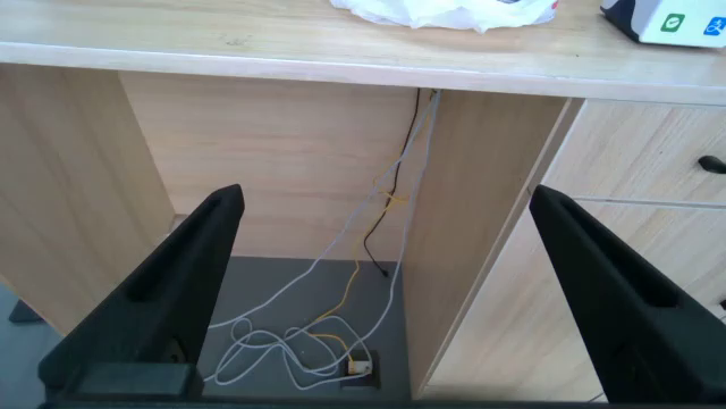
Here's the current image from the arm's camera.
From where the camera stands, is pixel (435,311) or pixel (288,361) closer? Looks like pixel (435,311).
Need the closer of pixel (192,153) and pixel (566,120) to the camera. Pixel (566,120) is nearer the lens.
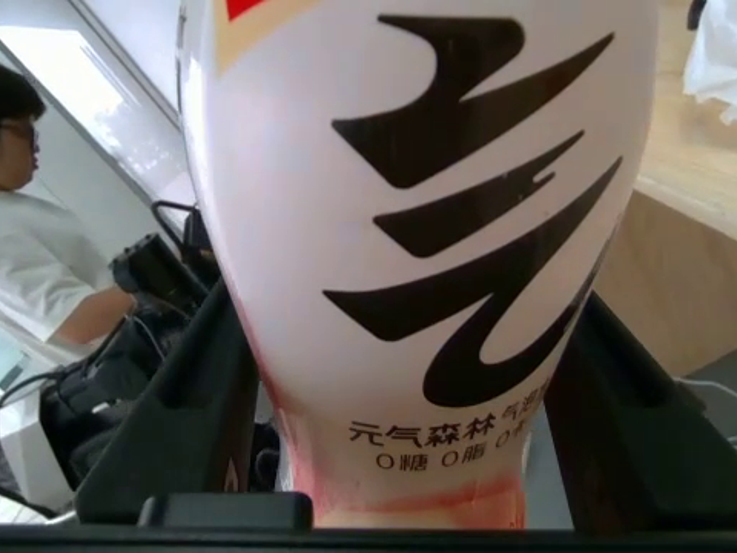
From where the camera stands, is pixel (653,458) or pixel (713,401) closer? Looks like pixel (653,458).
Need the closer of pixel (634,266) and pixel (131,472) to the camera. Pixel (131,472) is nearer the lens.
